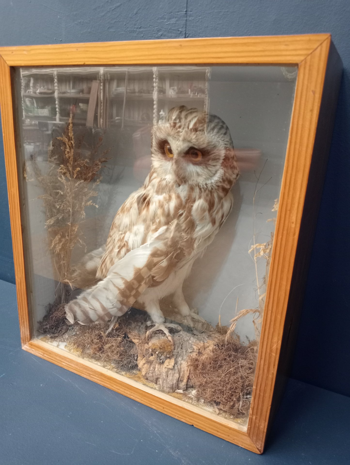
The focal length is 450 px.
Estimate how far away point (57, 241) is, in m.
0.677
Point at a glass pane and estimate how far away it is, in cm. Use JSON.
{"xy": [154, 219], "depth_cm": 57.5}
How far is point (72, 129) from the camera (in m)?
0.602
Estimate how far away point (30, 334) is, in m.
0.704
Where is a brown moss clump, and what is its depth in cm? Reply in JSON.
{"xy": [226, 375], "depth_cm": 56.0}
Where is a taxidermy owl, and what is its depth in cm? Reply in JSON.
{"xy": [164, 221], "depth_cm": 56.7}
